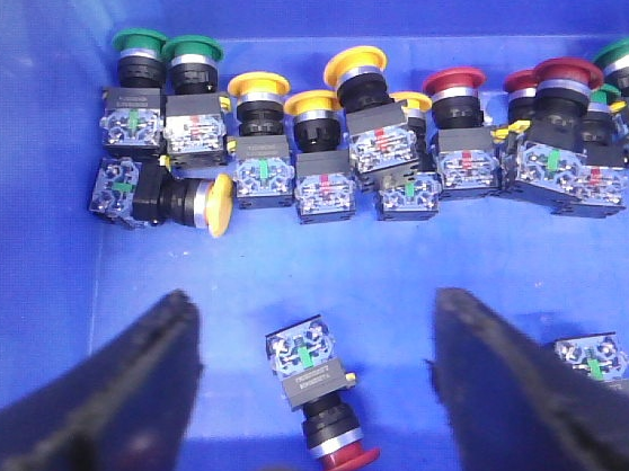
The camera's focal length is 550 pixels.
When you look at this photo, can you tell me which of the two, the spot at (x=344, y=16) or the spot at (x=7, y=81), is positioned farther away from the camera that took it? -> The farther one is the spot at (x=344, y=16).
Can you tell how far the spot at (x=325, y=321) is from the camera? -> 329 millimetres.
Estimate how far from the lens the spot at (x=162, y=371) is. -> Looks like 96 millimetres.
The spot at (x=440, y=266): less than 240 millimetres from camera? Return a boolean. -> false
is the camera less than 700 millimetres away from the spot at (x=373, y=344)
Return a boolean. -> true
Report the depth value at the spot at (x=262, y=369). -> 321 millimetres or so.
Q: distance between the spot at (x=440, y=266) and the spot at (x=344, y=16)? -> Around 170 millimetres, point to point.
